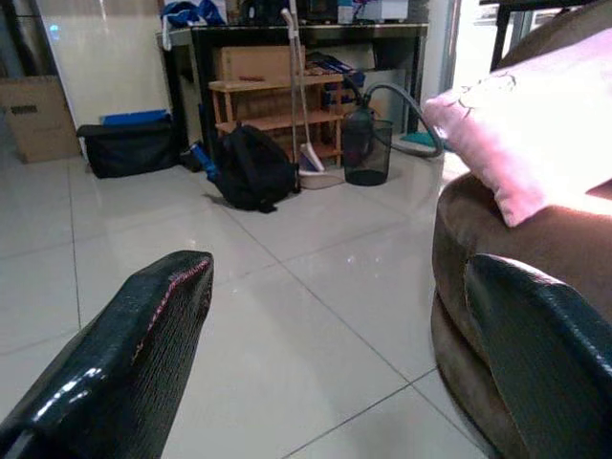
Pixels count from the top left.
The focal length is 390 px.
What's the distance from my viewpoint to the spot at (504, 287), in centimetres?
8.5
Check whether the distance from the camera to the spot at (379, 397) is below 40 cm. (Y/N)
N
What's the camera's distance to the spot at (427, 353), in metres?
0.862
